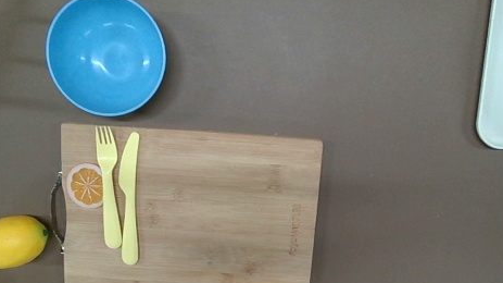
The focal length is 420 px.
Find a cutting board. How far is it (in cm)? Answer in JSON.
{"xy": [227, 201], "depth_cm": 54.2}
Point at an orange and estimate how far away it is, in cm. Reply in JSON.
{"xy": [85, 182], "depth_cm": 53.4}
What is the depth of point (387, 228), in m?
0.560
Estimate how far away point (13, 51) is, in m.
0.518
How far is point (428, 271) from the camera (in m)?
0.571
